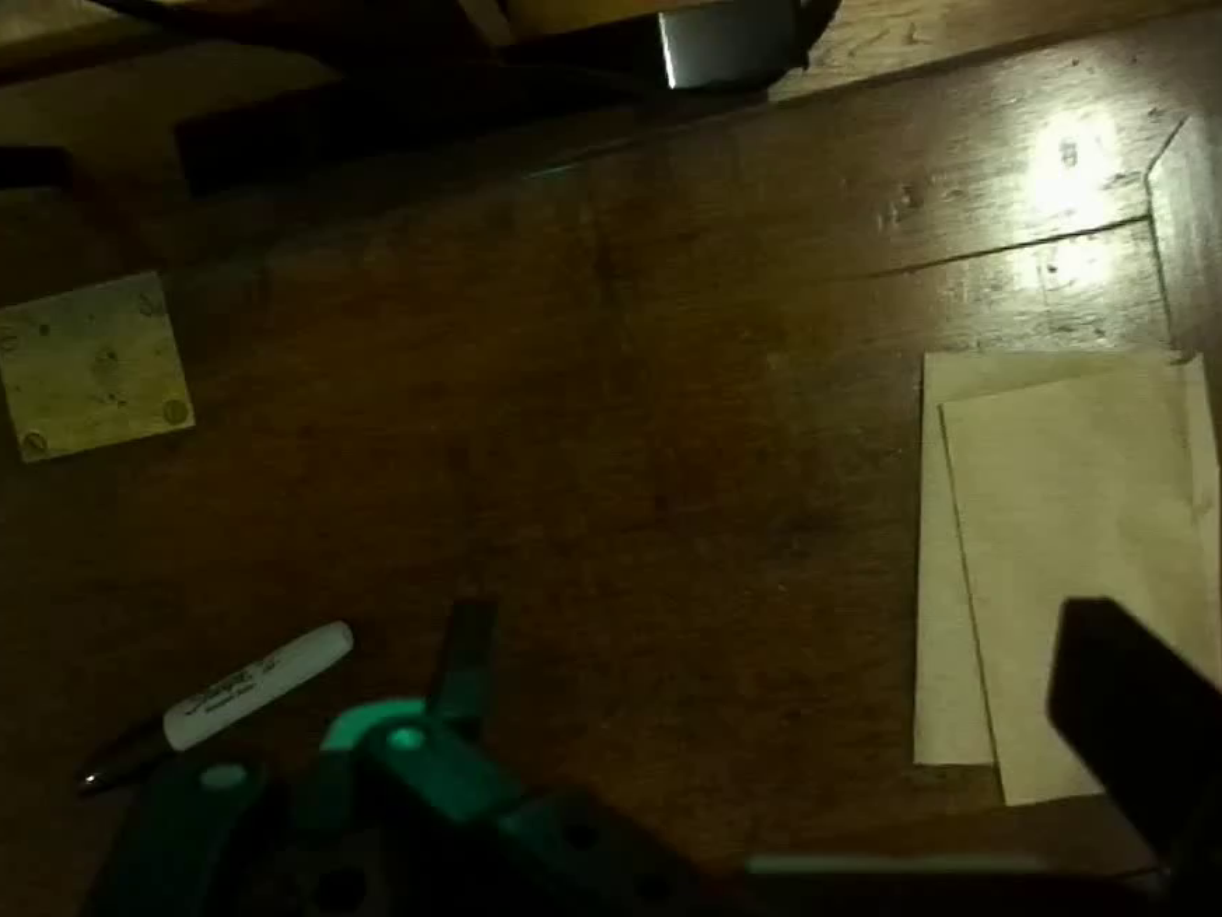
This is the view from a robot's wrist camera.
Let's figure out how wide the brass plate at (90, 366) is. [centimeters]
7.7 cm

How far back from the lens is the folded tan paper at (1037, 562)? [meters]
0.399 m

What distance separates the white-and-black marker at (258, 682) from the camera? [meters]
0.424 m

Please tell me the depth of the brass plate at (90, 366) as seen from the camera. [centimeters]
41.7 cm

